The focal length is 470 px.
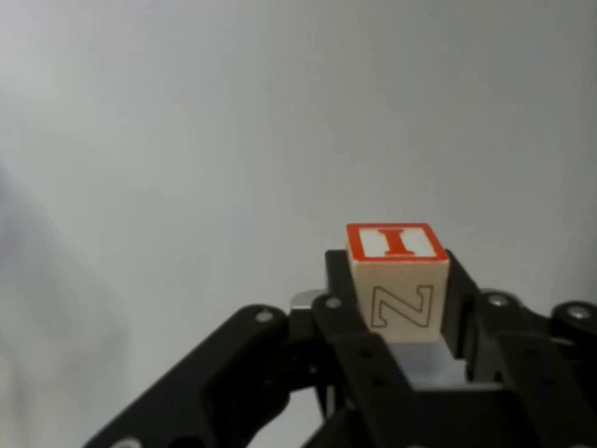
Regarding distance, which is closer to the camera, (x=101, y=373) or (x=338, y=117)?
(x=338, y=117)

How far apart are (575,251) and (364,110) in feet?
0.371

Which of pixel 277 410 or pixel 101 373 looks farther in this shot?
pixel 101 373

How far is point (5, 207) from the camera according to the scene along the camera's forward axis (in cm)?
20.9

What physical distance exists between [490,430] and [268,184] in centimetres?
13.5

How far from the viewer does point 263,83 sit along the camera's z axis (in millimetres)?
180

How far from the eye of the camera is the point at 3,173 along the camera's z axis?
0.663 ft

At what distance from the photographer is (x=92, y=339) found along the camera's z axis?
0.799ft

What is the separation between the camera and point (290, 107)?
7.23 inches

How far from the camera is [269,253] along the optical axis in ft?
0.705

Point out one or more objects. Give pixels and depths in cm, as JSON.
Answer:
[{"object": "pale wooden cube", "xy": [407, 304], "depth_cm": 15.0}]

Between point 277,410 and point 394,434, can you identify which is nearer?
point 394,434

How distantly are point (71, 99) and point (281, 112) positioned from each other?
82 millimetres

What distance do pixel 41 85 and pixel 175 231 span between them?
7.7 cm

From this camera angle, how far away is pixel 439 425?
0.265 feet

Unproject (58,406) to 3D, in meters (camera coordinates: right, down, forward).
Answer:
(-0.135, 0.103, 0.268)

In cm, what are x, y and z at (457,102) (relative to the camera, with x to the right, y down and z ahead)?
(6.1, -4.7, 17.9)

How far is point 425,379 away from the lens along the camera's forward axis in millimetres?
245
